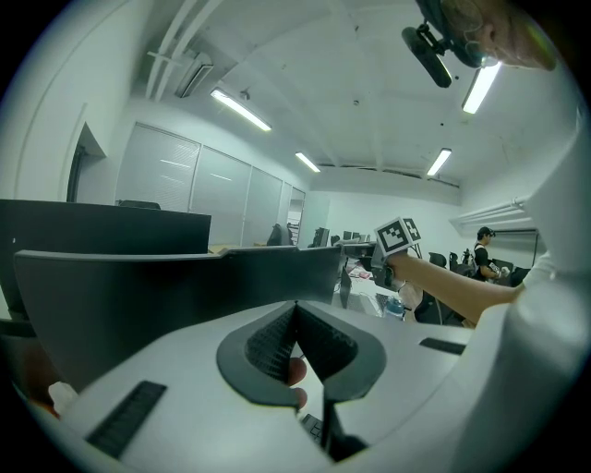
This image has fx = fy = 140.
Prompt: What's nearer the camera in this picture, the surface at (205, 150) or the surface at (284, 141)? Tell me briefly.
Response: Looks like the surface at (205, 150).

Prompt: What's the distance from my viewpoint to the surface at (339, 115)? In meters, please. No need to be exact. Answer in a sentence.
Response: I'd say 2.3 metres.

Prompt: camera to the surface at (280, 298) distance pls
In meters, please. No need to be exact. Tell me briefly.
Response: Close to 0.2 metres.

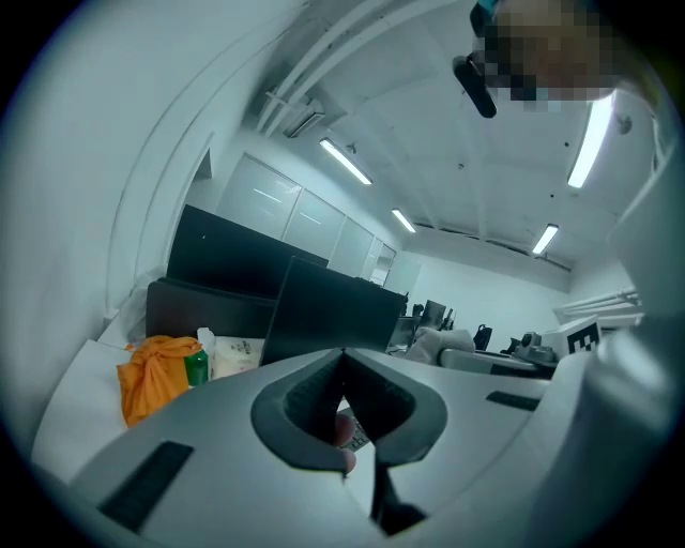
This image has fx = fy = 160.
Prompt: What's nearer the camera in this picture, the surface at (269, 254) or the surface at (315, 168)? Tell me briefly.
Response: Looks like the surface at (269, 254).

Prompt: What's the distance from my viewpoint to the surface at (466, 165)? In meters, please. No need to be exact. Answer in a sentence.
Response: I'd say 2.1 metres.

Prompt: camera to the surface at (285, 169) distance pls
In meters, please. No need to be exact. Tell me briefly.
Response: Close to 2.5 metres.

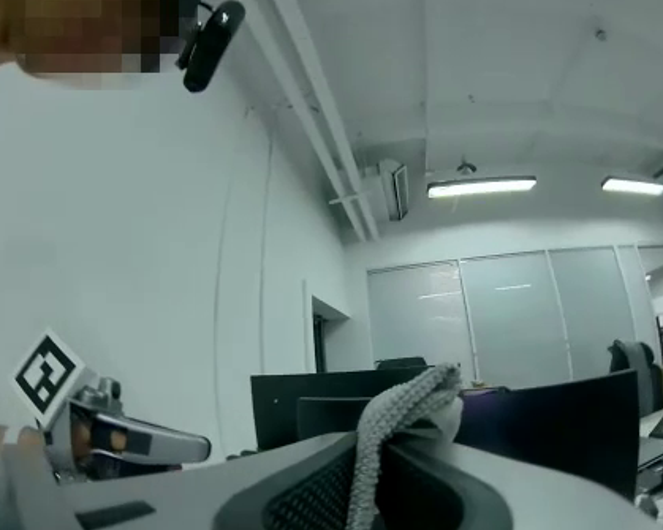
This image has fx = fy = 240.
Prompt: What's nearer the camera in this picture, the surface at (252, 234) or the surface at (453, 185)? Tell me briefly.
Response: Looks like the surface at (252, 234).

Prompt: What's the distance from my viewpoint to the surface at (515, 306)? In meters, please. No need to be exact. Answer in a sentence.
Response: I'd say 2.3 metres.

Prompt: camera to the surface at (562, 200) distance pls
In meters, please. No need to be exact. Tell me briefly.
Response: Close to 2.5 metres.

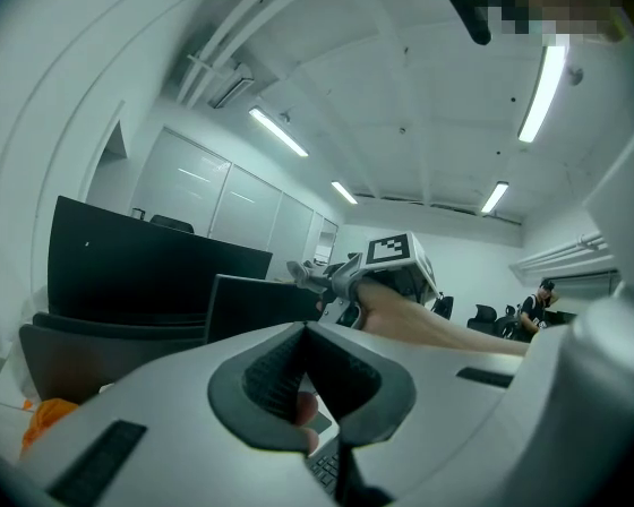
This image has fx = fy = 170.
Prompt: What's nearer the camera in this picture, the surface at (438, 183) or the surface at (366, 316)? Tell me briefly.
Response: Looks like the surface at (366, 316).

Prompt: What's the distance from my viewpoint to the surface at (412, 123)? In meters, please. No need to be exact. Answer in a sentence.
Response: I'd say 2.0 metres.

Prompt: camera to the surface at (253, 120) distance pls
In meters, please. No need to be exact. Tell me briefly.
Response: Close to 2.4 metres.

